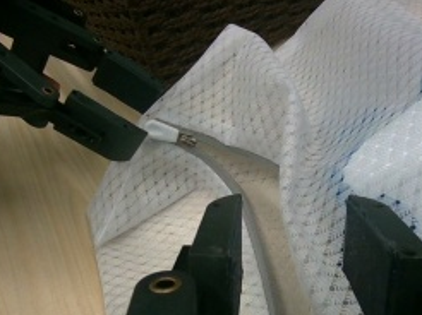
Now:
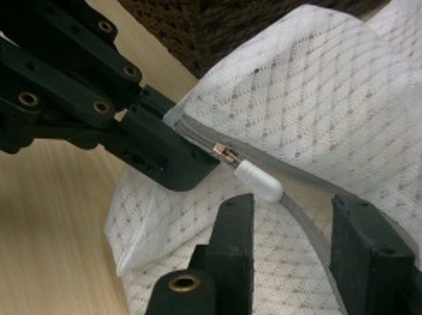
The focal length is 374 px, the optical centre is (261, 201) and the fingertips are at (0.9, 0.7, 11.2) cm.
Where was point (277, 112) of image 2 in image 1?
[218, 110]
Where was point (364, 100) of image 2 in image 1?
[266, 99]
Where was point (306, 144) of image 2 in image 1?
[237, 131]
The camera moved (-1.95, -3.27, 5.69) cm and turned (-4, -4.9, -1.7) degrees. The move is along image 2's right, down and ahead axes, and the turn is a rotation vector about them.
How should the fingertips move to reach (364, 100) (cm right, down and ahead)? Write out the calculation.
Same point in image 1: (266, 99)
Lens distortion: small
Corrected for the turn = (266, 99) rotated by (4, 4.9, 1.7) degrees = (302, 70)
Disparity in x = 302 − 364 = -62 px
Pixels from centre = 302 − 261 = 41 px
Depth = (focal length × move right − pixels from centre × move ahead) / disparity = (374 × (-1.95) − 41 × 5.69) / (-62) = (-729.3 − 233.29) / (-62) = -962.59 / (-62) = 15.5 cm
Right of the camera = (x − centre x) × depth / focal length = (364 − 261) × 15.5 / 374 = 4.3 cm
Down from the camera = (y − centre y) × depth / focal length = (100 − 201) × 15.5 / 374 = -4.2 cm
Offset = (right, down, depth) − fingertips = (4.3, -4.2, 15.5) − (0.9, 0.7, 11.2) = (3.4, -4.9, 4.3) cm
If I closed now, would that point be between the fingertips? no
